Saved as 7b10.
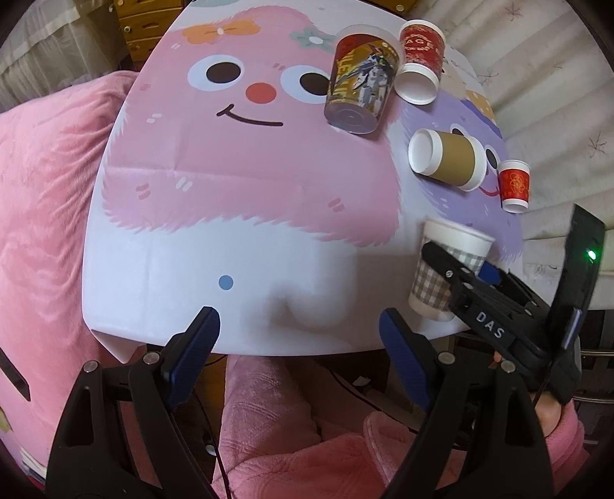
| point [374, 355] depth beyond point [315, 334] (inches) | 29.1 |
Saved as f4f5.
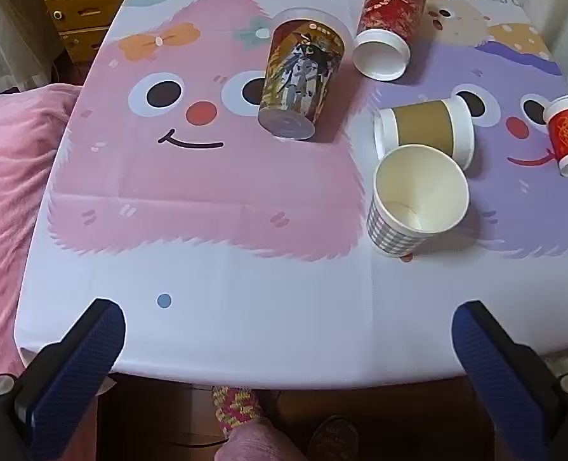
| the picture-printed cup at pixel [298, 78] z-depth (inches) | 13.4 |
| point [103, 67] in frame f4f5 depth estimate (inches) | 17.3 |
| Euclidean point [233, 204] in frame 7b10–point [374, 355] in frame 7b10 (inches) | 38.4 |
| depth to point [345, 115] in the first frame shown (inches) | 8.3 |
